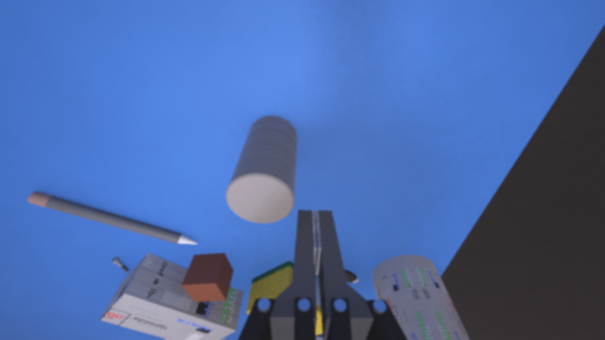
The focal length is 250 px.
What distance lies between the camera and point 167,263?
10.41 inches

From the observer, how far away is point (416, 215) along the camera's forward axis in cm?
22.2

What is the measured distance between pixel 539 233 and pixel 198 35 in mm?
1944

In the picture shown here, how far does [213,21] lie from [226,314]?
0.283 meters

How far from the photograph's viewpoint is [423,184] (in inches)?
7.87

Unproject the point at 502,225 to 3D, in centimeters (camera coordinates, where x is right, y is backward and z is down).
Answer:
(110.8, -136.0, 30.6)

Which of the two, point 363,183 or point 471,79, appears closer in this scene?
point 471,79

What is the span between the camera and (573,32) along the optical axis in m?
0.134

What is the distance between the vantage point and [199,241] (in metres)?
0.247

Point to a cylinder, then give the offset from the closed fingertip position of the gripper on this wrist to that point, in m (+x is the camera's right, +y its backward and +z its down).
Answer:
(265, 172), offset (-0.024, 0.031, -0.031)

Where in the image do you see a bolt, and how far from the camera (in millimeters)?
[120,263], 265 millimeters

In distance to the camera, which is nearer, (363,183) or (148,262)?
(363,183)

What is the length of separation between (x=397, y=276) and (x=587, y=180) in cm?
156.2

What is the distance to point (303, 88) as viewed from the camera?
15.4 cm

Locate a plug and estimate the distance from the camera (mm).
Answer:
[351, 277], 272 mm

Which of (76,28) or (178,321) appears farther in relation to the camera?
(178,321)

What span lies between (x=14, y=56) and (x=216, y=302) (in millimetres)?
263

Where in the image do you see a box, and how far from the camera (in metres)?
(170, 305), 0.243 metres

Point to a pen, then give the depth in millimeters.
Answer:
(107, 217), 215 millimeters

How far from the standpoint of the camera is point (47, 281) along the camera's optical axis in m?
0.296

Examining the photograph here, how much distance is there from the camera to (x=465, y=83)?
151 mm

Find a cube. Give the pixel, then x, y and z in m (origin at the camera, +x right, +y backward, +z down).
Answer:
(208, 278), at (-0.091, -0.236, 0.104)

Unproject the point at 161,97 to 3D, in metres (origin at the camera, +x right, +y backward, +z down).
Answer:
(-0.091, -0.158, -0.047)
